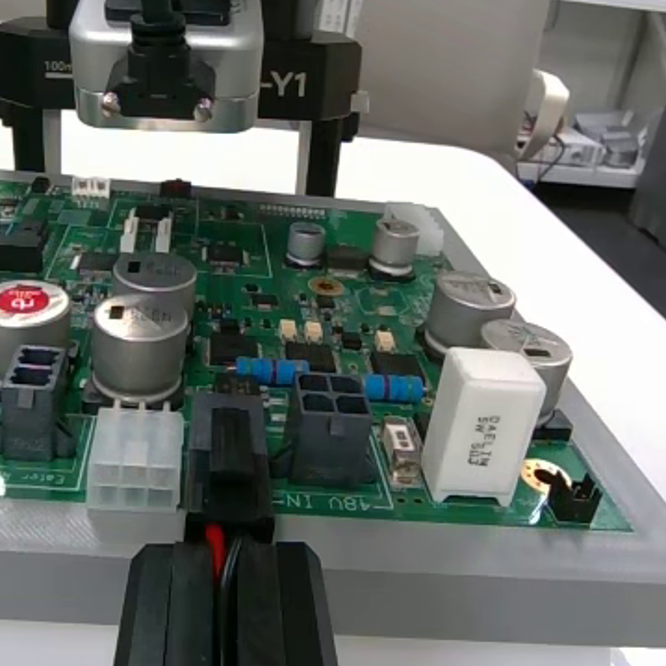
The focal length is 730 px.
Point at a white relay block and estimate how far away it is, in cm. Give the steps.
Location: (475, 420)
Endpoints: (464, 497), (500, 351)
Size in pixels = √((500 - 464)² + (497 - 351)²) = 150 px
Physical size ≈ 2.5 cm
Depth = focal length · physical size / size in pixels = 730 · 2.5 / 150 = 12.2 cm
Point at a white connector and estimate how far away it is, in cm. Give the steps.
Location: (140, 459)
Endpoints: (131, 511), (138, 409)
Size in pixels = √((138 - 131)² + (511 - 409)²) = 102 px
Physical size ≈ 1.7 cm
Depth = focal length · physical size / size in pixels = 730 · 1.7 / 102 = 12.2 cm
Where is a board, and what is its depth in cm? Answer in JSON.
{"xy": [362, 286], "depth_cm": 18.9}
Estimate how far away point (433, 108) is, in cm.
171.2
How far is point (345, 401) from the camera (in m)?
0.12
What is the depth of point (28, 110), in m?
0.24
